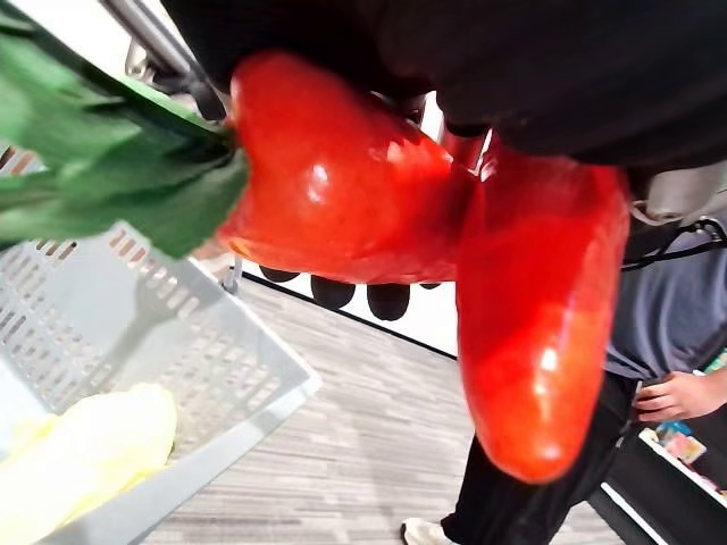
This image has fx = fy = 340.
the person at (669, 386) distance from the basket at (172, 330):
37.0 in.
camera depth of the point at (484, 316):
3.1 in.
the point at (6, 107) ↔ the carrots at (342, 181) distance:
2.1 in.
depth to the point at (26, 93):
2.1 in.
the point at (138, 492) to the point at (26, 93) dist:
6.0 in.
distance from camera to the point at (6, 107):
2.0 in.
